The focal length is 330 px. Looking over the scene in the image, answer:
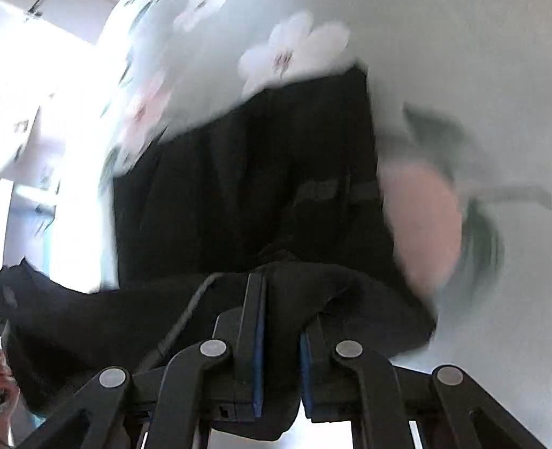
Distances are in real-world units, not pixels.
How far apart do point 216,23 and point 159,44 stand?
23.2cm

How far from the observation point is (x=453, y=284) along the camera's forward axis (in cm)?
27.9

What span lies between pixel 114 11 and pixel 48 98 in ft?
3.81

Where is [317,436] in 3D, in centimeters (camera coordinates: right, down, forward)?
(4.6, 24.0, 31.4)

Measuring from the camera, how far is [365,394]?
66 millimetres

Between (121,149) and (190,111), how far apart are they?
24.8cm

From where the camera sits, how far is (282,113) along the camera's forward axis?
13.99 inches

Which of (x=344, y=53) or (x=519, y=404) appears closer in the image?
(x=519, y=404)

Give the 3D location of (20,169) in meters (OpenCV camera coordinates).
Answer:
(-1.712, -0.324, 1.687)

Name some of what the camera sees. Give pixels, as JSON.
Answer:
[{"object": "garment", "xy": [269, 176]}]

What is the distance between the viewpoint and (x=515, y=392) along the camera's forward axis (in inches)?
8.49

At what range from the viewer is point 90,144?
2.736 feet

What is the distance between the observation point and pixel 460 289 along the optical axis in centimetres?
27.4

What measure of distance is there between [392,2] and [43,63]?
103.05 inches

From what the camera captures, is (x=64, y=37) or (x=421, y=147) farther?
(x=64, y=37)

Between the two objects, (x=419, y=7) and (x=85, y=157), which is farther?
(x=85, y=157)

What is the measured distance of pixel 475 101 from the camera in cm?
29.4

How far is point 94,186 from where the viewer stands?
0.74 metres
